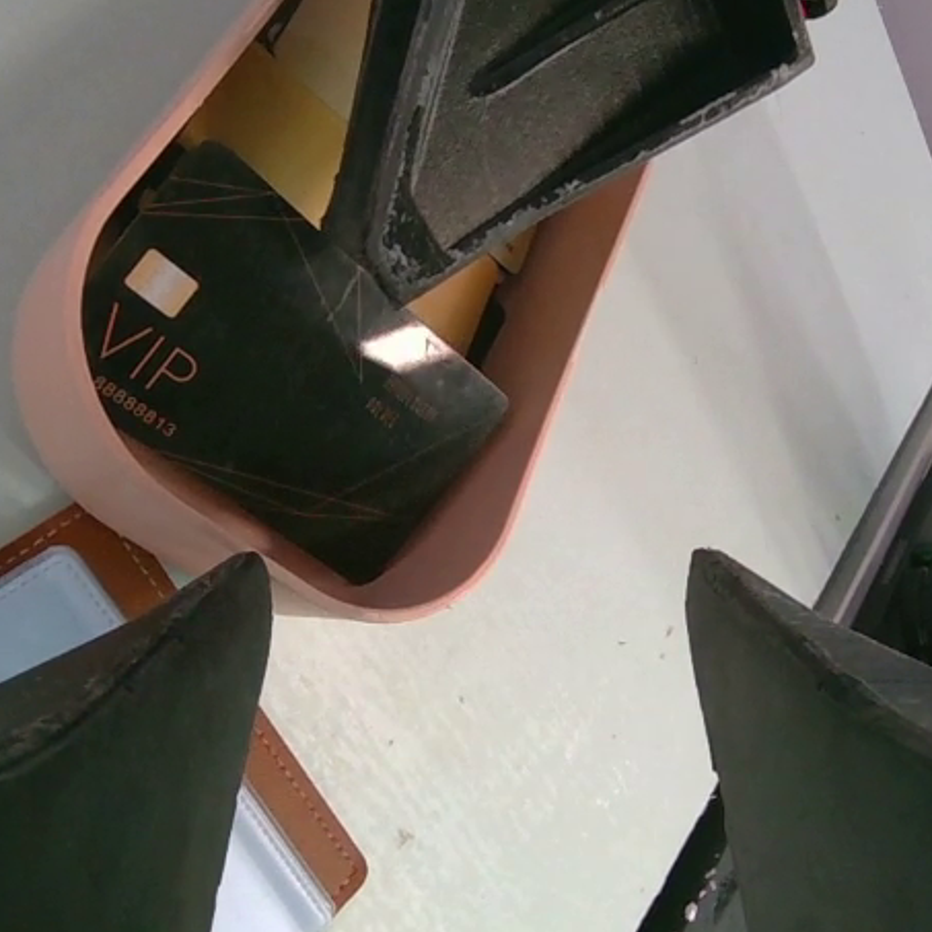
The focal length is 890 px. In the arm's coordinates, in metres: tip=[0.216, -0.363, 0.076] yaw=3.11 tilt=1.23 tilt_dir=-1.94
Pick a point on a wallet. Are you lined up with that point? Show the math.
Wallet: at (73, 579)
Spot straight below the gripper: (383, 579)
Gap right in the image ≈ -0.047 m
Gap up in the image ≈ 0.000 m
Image right, in the arm's axes = (cos(yaw), sin(yaw)) = (cos(3.11), sin(3.11)) = (-1.000, 0.032)
Image up, in the arm's axes = (-sin(yaw), cos(yaw)) = (-0.032, -1.000)
Move = gap right × image right + gap up × image up = -0.047 × (-1.000, 0.032) + 0.000 × (-0.032, -1.000) = (0.047, -0.002) m
Target = tip + move = (0.216, -0.363) + (0.047, -0.002) = (0.263, -0.365) m
Distance to move = √(0.047² + (-0.002)²) = 0.047 m
Lined up (within 0.02 m)? 0.047 ≥ 0.02, so no
